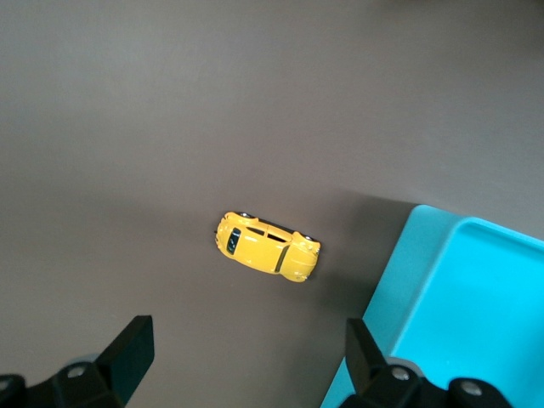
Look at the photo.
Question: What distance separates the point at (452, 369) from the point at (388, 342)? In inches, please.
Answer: 6.4 inches

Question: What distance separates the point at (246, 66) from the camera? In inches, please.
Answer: 12.5 inches

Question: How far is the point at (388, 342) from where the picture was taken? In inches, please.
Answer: 10.5 inches

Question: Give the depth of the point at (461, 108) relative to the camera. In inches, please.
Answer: 12.5 inches

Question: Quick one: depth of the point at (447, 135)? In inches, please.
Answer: 12.7 inches

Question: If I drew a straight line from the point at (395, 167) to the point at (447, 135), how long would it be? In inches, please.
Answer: 2.3 inches

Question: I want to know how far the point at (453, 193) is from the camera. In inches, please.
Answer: 13.1 inches

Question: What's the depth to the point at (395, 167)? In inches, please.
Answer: 13.0 inches

